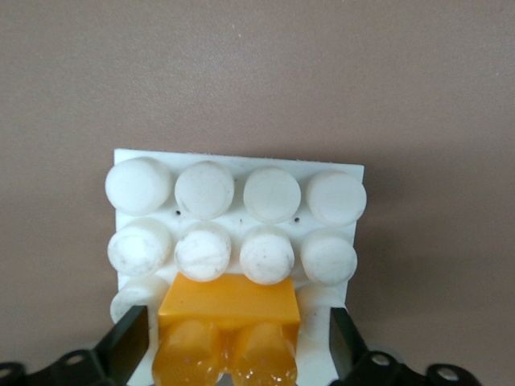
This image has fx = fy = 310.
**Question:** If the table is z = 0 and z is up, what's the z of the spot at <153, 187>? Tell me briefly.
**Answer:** It's 0.019 meters up.

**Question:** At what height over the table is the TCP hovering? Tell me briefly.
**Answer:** I'd estimate 0.018 meters.

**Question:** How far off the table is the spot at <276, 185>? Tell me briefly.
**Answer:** It's 0.018 meters up.

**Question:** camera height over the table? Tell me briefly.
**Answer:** The camera is at 0.165 meters.

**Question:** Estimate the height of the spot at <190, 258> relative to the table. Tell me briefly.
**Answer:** It's 0.020 meters up.

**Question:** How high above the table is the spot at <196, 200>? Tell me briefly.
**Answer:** It's 0.020 meters up.

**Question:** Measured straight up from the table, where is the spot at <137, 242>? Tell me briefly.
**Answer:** Its height is 0.020 meters.

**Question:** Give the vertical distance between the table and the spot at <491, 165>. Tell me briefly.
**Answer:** Its height is 0.000 meters.

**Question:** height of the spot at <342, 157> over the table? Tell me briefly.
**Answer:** Its height is 0.000 meters.

